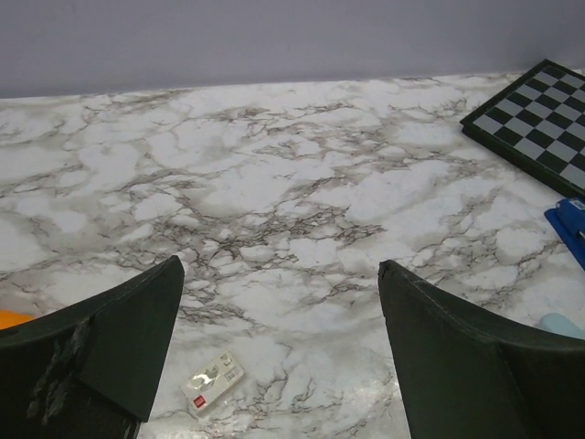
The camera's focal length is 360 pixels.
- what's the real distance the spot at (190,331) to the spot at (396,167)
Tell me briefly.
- approx 355 mm
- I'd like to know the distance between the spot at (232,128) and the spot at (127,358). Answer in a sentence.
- I'd say 488 mm.
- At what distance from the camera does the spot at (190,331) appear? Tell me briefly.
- 364 mm, roughly.
